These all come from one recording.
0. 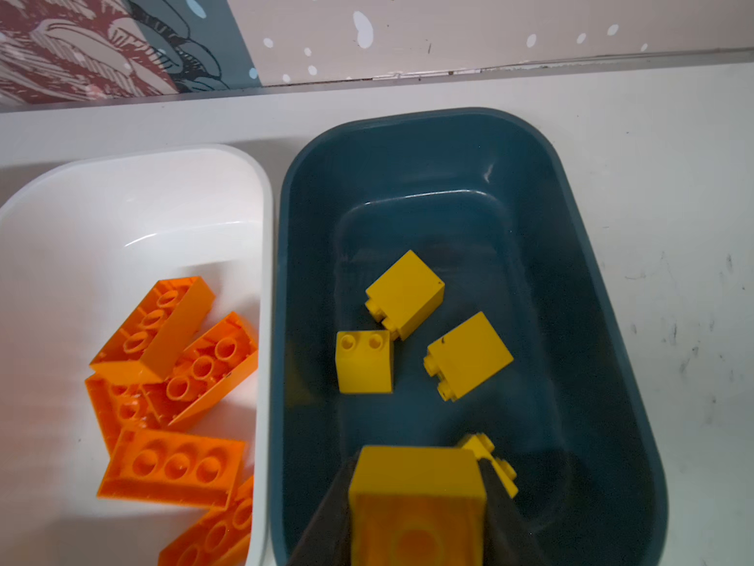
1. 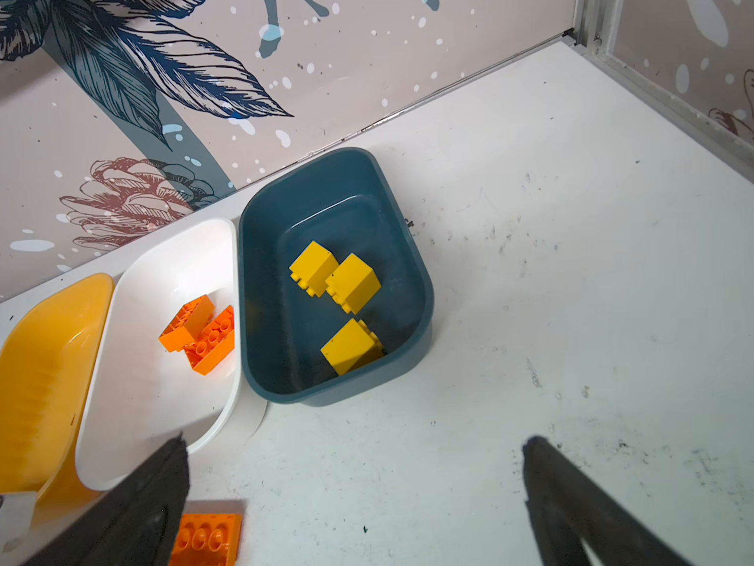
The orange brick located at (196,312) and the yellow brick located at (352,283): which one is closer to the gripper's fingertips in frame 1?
the yellow brick
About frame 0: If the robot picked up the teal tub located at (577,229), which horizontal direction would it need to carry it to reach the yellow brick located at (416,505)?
left
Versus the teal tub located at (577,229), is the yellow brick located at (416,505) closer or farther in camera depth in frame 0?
closer
